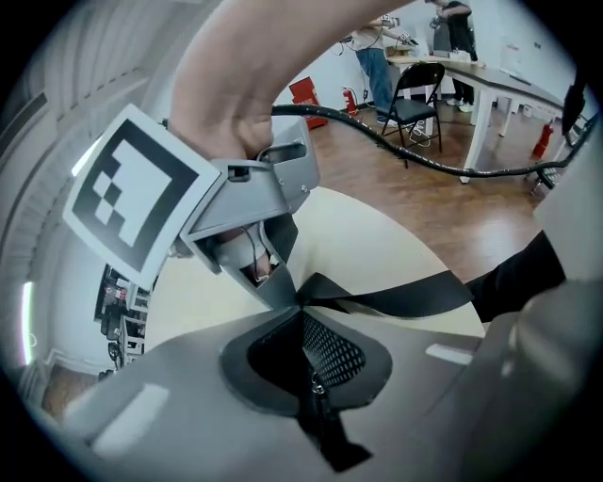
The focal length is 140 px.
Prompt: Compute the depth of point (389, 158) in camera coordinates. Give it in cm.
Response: 109.4

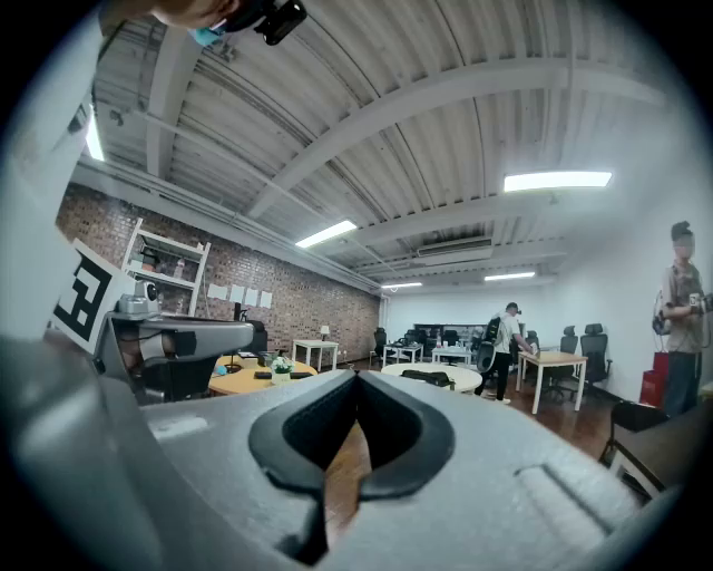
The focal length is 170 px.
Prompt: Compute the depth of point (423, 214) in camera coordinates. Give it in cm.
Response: 248.4

